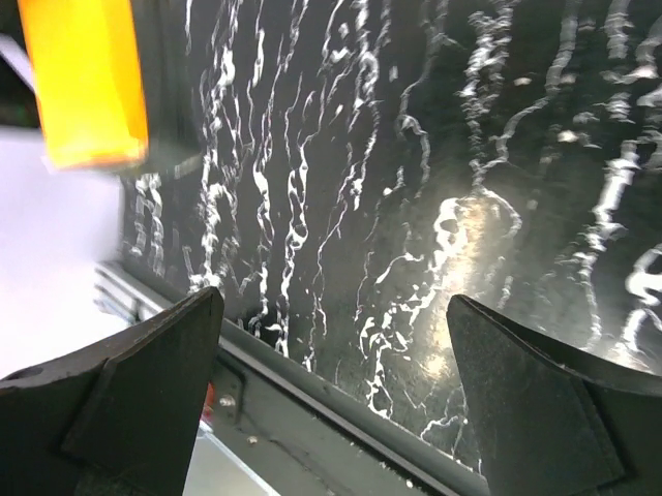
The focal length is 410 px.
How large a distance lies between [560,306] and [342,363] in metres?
0.199

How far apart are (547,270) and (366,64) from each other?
22.0 centimetres

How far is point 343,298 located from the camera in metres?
0.380

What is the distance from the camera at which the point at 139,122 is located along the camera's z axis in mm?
132

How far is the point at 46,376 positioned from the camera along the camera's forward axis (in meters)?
0.075

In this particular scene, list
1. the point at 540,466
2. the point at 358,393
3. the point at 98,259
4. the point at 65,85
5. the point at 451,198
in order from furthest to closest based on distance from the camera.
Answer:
the point at 98,259 → the point at 358,393 → the point at 451,198 → the point at 65,85 → the point at 540,466

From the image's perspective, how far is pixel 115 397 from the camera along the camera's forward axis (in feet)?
0.266

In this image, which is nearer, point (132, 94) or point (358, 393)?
point (132, 94)

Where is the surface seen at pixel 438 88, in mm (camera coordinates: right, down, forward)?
(78, -125, 307)

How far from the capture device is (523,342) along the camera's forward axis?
0.096 meters

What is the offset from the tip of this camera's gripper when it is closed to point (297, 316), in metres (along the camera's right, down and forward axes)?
(-0.037, 0.047, 0.271)

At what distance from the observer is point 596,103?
246mm

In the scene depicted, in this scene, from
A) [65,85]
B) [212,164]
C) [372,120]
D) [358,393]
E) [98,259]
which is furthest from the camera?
[98,259]

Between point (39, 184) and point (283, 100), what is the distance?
44.2cm

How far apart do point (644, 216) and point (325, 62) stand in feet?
0.920

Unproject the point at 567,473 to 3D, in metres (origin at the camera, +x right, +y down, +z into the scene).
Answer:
(0.042, 0.040, 0.072)

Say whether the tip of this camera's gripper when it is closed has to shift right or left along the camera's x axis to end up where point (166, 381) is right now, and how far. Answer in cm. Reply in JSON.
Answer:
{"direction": "left", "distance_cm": 4.2}

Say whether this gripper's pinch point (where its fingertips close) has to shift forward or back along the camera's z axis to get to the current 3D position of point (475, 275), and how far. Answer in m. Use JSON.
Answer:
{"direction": "forward", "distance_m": 0.152}

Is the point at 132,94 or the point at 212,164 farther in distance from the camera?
the point at 212,164

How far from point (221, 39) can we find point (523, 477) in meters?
0.502

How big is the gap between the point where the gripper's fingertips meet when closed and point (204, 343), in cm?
4.6

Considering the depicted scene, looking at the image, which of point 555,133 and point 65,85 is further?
point 555,133

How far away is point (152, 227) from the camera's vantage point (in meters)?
0.587

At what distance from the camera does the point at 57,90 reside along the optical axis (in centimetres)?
13.1

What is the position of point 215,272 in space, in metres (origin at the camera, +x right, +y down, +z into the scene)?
(-0.148, 0.025, 0.500)

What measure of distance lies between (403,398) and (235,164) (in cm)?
30.6

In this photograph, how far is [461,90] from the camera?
29.6cm
